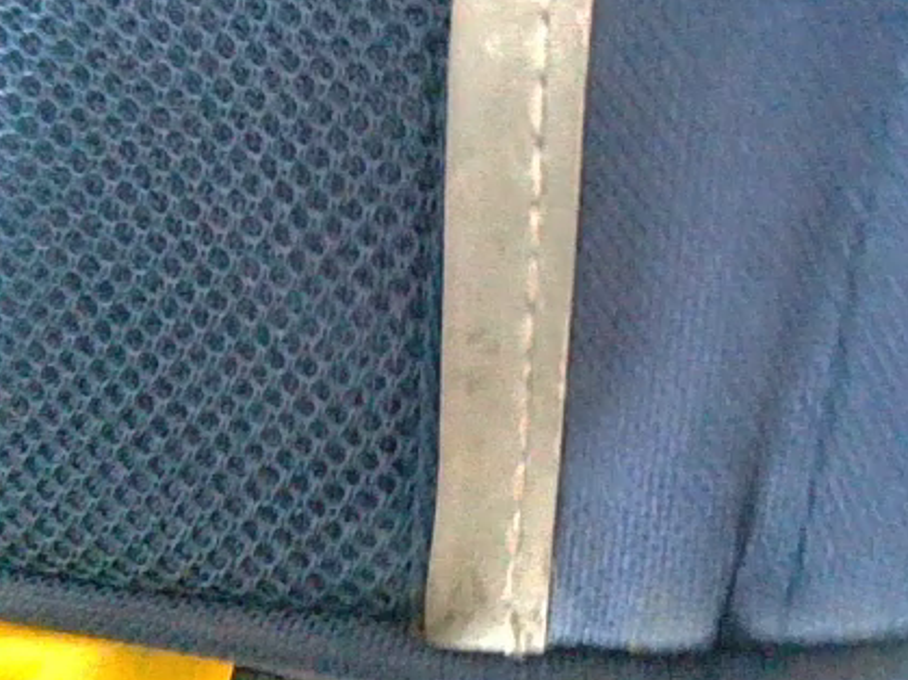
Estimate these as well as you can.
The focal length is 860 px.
my fingertips and the bag near (724, 191): how far apart? (in centimetres)
4.9 cm
